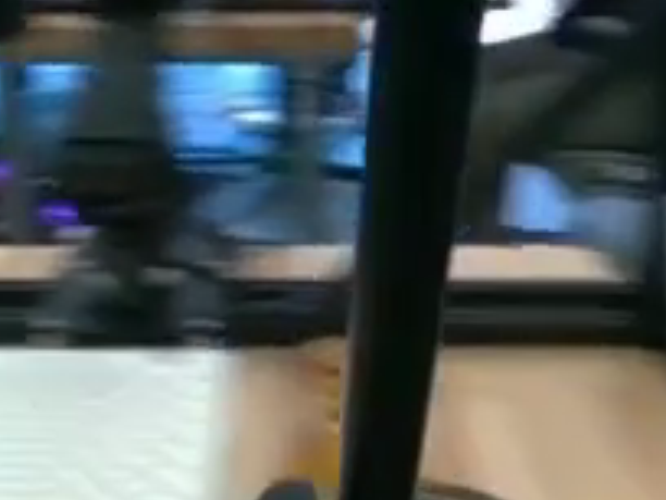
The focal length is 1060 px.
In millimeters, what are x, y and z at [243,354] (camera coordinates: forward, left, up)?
(840, 72, -84)

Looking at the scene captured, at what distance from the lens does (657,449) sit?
0.702 metres

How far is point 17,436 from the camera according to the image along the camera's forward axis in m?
0.696

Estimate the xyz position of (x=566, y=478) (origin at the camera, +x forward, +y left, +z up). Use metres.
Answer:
(0.660, -0.144, -0.142)

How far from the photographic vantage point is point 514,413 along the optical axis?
0.737 meters

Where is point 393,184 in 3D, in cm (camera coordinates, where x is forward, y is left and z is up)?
(6.7, -0.4, 0.4)

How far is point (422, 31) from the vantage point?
0.206 ft

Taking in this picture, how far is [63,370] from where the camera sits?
0.781 m

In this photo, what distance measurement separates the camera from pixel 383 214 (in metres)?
0.068

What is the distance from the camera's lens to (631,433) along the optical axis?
2.364 feet

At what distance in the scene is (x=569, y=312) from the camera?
2.716 feet

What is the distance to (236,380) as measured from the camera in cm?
80.7
